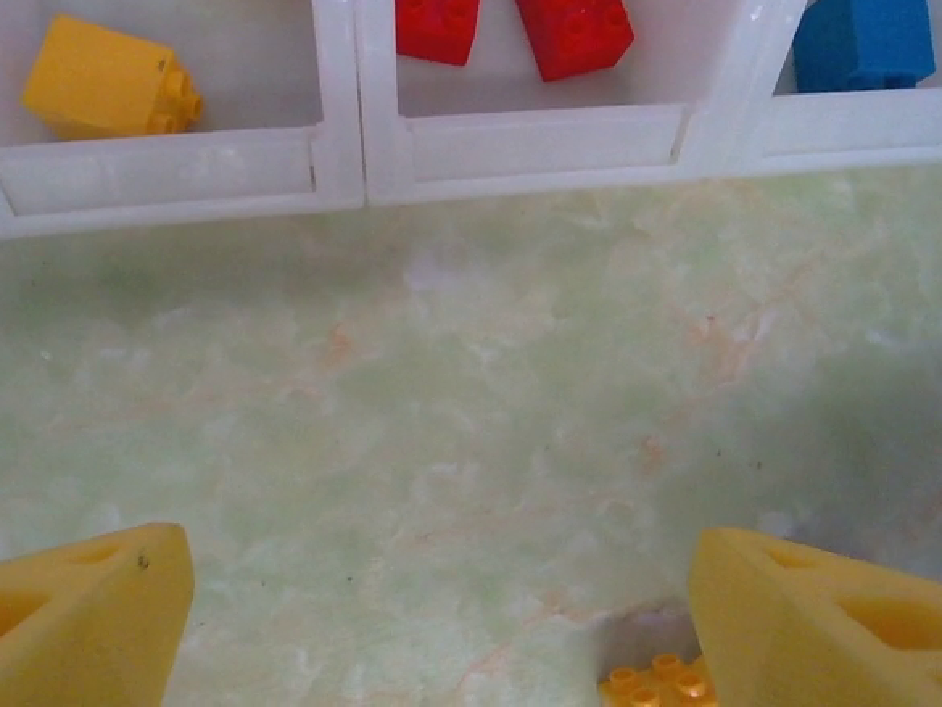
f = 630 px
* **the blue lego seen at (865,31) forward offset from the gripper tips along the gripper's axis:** 18.8 centimetres
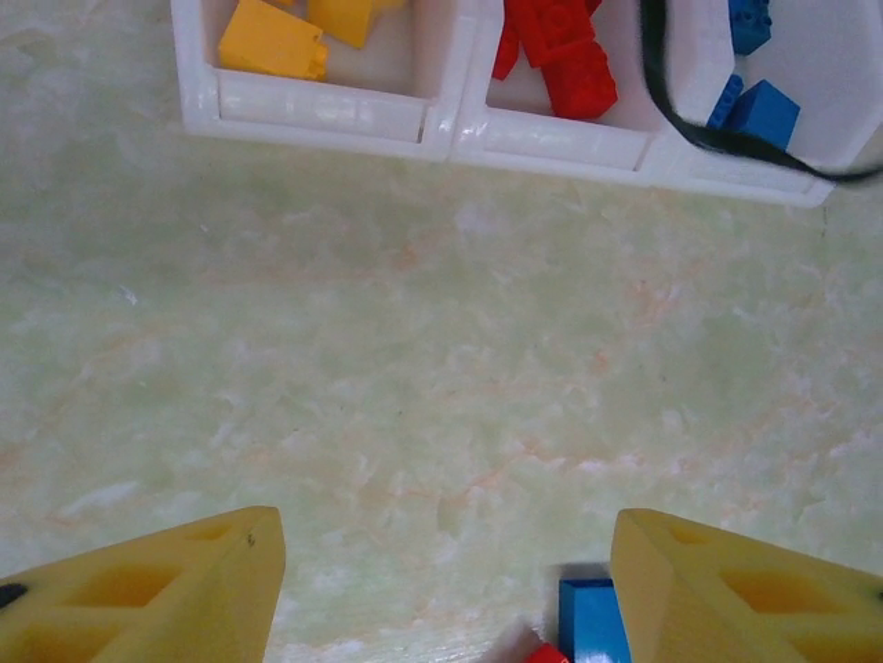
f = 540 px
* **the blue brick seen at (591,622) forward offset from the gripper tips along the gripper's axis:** 9.3 centimetres
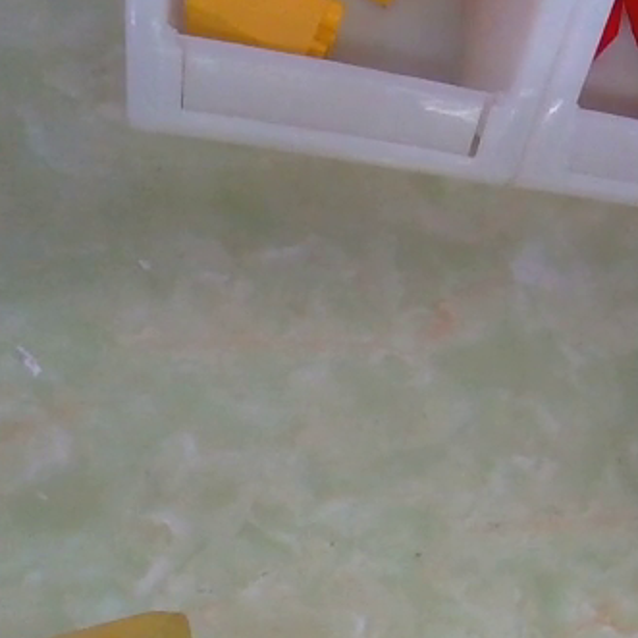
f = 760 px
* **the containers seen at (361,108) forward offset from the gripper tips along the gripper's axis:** 16.7 centimetres
